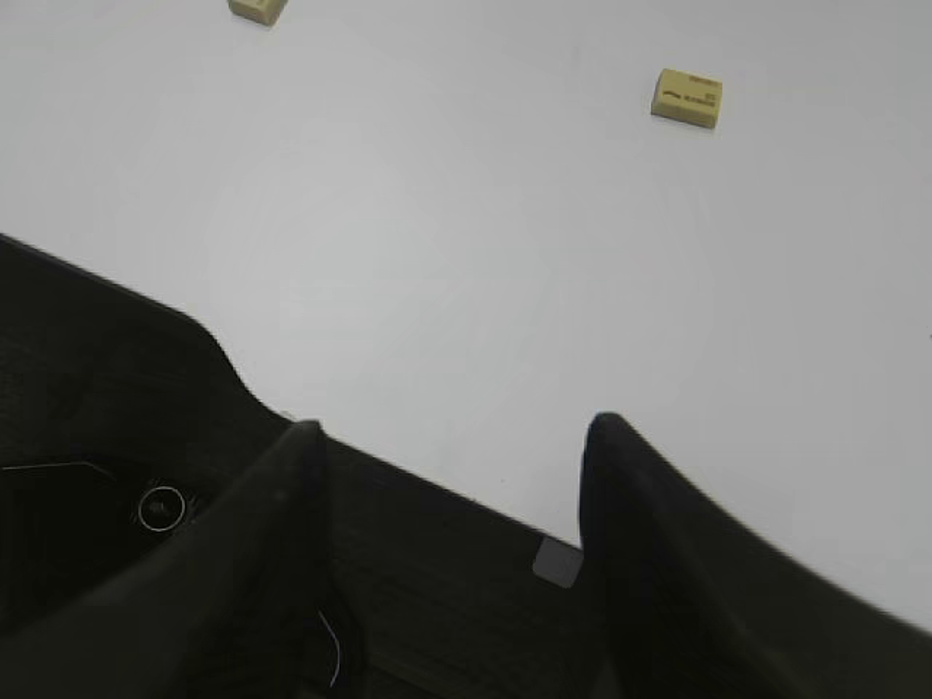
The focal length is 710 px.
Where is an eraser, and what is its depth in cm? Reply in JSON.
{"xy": [688, 98], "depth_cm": 36.1}
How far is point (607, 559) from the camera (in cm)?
10.7
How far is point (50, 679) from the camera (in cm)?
5.7
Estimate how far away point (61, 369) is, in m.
1.004
